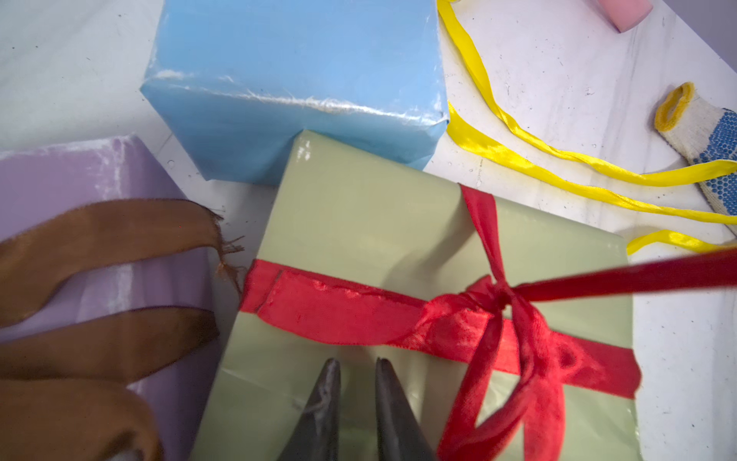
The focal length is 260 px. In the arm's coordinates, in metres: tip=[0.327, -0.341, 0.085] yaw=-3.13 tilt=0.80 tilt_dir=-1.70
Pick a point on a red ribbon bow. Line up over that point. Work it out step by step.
Red ribbon bow: at (318, 306)
Spot straight below the gripper: (363, 373)
Error right in the image ≈ -0.017 m
Error up in the image ≈ 0.022 m
Image right, in the arm's axes = (cos(yaw), sin(yaw)) = (cos(-3.13), sin(-3.13)) = (-1.000, -0.012)
Image up, in the arm's axes = (-sin(yaw), cos(yaw)) = (0.012, -1.000)
Move = error right × image right + error up × image up = -0.017 × (-1.000, -0.012) + 0.022 × (0.012, -1.000) = (0.017, -0.022) m
Goal = tip + move = (0.327, -0.341) + (0.017, -0.022) = (0.344, -0.363) m
Length of the move = √(0.017² + (-0.022)²) = 0.028 m
Lined up already (within 0.02 m)? 0.028 ≥ 0.02, so no
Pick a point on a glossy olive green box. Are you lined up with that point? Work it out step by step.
Glossy olive green box: at (369, 221)
Spot straight below the gripper: (363, 373)
Error right in the image ≈ 0.004 m
Error up in the image ≈ 0.055 m
Image right, in the arm's axes = (cos(yaw), sin(yaw)) = (cos(-3.13), sin(-3.13)) = (-1.000, -0.012)
Image up, in the arm's axes = (-sin(yaw), cos(yaw)) = (0.012, -1.000)
Move = error right × image right + error up × image up = 0.004 × (-1.000, -0.012) + 0.055 × (0.012, -1.000) = (-0.003, -0.055) m
Goal = tip + move = (0.327, -0.341) + (-0.003, -0.055) = (0.324, -0.396) m
Length of the move = √((-0.003)² + (-0.055)²) = 0.055 m
Lined up (within 0.02 m)? 0.055 ≥ 0.02, so no
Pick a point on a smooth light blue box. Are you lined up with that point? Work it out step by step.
Smooth light blue box: at (259, 71)
Spot straight below the gripper: (363, 373)
Error right in the image ≈ -0.046 m
Error up in the image ≈ 0.110 m
Image right, in the arm's axes = (cos(yaw), sin(yaw)) = (cos(-3.13), sin(-3.13)) = (-1.000, -0.012)
Image up, in the arm's axes = (-sin(yaw), cos(yaw)) = (0.012, -1.000)
Move = error right × image right + error up × image up = -0.046 × (-1.000, -0.012) + 0.110 × (0.012, -1.000) = (0.047, -0.109) m
Goal = tip + move = (0.327, -0.341) + (0.047, -0.109) = (0.374, -0.450) m
Length of the move = √(0.047² + (-0.109)²) = 0.119 m
Lined up (within 0.02 m)? 0.119 ≥ 0.02, so no
